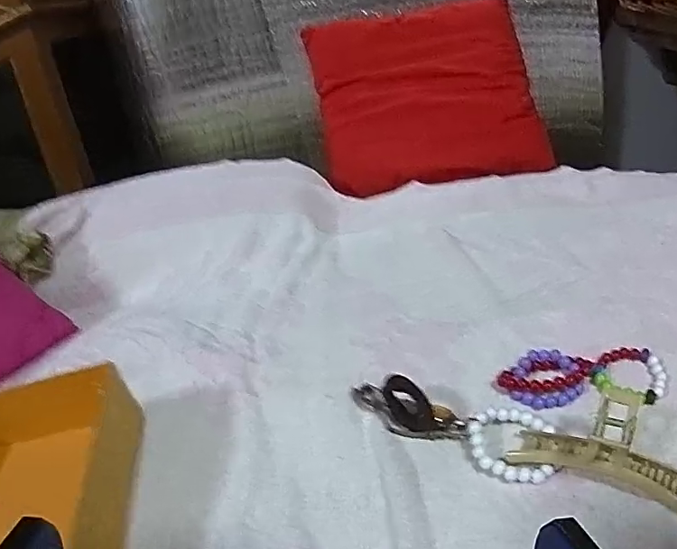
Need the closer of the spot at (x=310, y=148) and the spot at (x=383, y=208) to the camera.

It's the spot at (x=383, y=208).

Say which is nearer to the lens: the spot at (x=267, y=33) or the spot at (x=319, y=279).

the spot at (x=319, y=279)

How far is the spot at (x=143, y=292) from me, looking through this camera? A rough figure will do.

Looks like 0.70 metres.

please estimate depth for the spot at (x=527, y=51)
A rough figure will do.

Around 1.03 metres.

